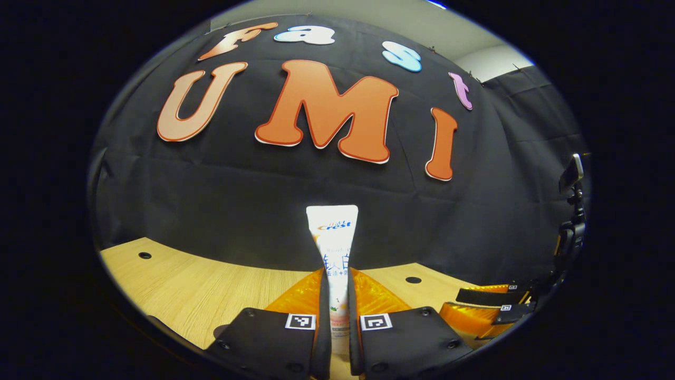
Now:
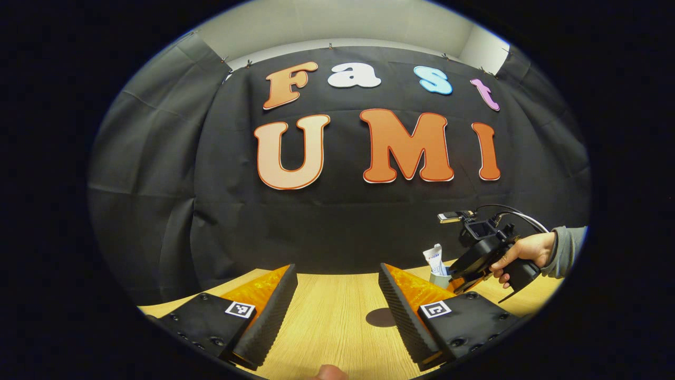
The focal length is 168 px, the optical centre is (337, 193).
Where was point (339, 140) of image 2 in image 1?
[247, 89]
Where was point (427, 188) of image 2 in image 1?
[346, 166]
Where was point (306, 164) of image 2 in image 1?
[198, 113]
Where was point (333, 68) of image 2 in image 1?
[290, 28]
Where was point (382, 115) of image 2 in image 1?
[311, 67]
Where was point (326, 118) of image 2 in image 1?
[243, 65]
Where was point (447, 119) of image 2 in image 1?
[400, 91]
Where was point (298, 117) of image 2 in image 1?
[219, 65]
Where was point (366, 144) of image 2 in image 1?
[275, 95]
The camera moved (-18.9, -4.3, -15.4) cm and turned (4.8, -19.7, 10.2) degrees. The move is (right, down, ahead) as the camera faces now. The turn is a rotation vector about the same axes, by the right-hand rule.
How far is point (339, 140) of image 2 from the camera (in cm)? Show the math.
In image 1: (247, 89)
Lens distortion: too large to triangulate
Depth by eye ~ 59.7 cm
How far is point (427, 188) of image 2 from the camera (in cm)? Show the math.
In image 1: (346, 166)
Lens distortion: too large to triangulate
Depth by eye ~ 59.5 cm
